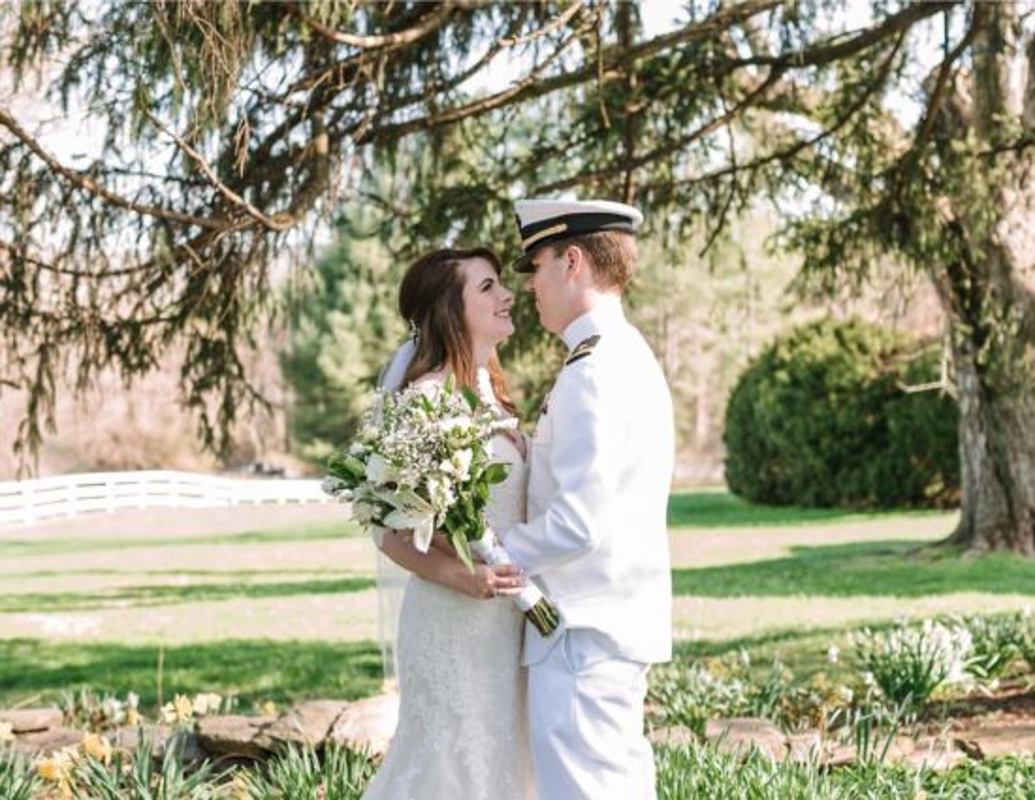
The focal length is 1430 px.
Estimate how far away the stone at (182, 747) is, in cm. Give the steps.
Endpoints: (159, 745), (207, 757)
Actual span ≈ 18.5 cm
Apparent span = sqrt((207 - 159)^2 + (757 - 745)^2) = 49 px
Distance = focal length * actual span / apparent span = 1430 * 18.5 / 49 = 539.9 cm
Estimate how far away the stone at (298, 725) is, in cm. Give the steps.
Endpoints: (260, 743), (350, 703)
Actual span ≈ 36.1 cm
Apparent span = sqrt((350 - 260)^2 + (743 - 703)^2) = 98 px
Distance = focal length * actual span / apparent span = 1430 * 36.1 / 98 = 526.8 cm
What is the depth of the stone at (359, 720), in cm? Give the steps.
Endpoints: (332, 725), (396, 725)
Actual span ≈ 23.1 cm
Apparent span = 396 - 332 = 64 px
Distance = focal length * actual span / apparent span = 1430 * 23.1 / 64 = 516.1 cm
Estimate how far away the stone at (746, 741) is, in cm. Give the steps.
Endpoints: (704, 731), (788, 743)
Actual span ≈ 30.2 cm
Apparent span = sqrt((788 - 704)^2 + (743 - 731)^2) = 85 px
Distance = focal length * actual span / apparent span = 1430 * 30.2 / 85 = 508.1 cm
